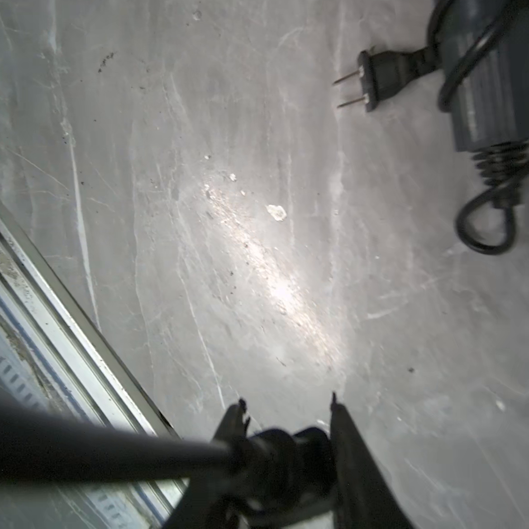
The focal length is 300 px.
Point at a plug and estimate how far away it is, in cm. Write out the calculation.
Position in the image: (386, 71)
Opposite edges: (368, 52), (395, 94)
Apparent size = √((395 − 368)² + (94 − 52)²) = 50 px
Real size ≈ 2.4 cm
Depth = focal length × real size / apparent size = 300 × 2.4 / 50 = 14.4 cm
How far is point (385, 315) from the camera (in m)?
0.194
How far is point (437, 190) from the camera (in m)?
0.170
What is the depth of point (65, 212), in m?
0.247
